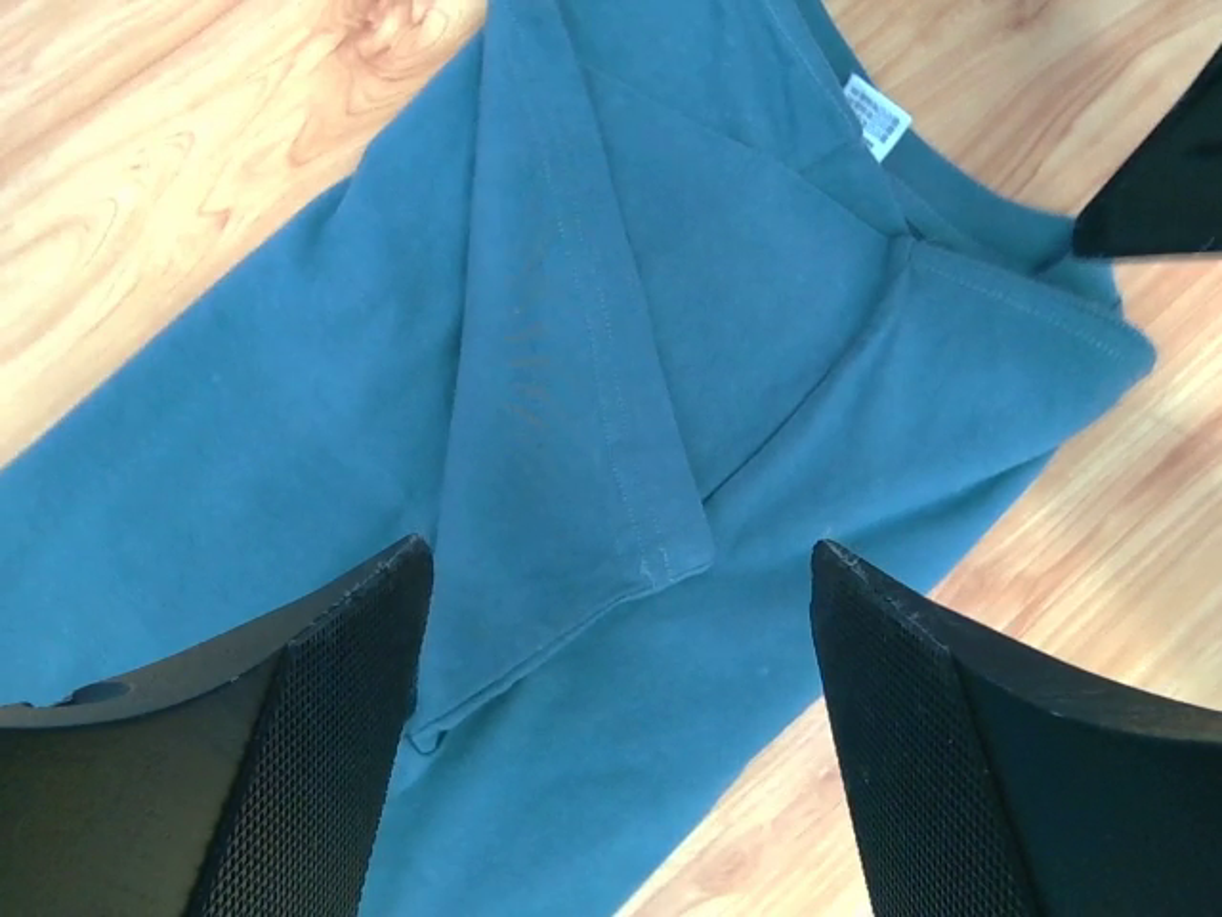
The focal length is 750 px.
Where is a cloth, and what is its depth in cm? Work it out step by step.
Location: (617, 333)
Opposite edges: (293, 222), (791, 715)
Apparent size = sqrt((791 - 293)^2 + (715 - 222)^2) = 701 px
Actual size: about 21.9 cm
Depth = focal length * actual size / apparent size = 750 * 21.9 / 701 = 23.4 cm
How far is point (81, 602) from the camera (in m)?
0.225
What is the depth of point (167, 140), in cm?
23.6
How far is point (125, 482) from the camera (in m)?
0.227
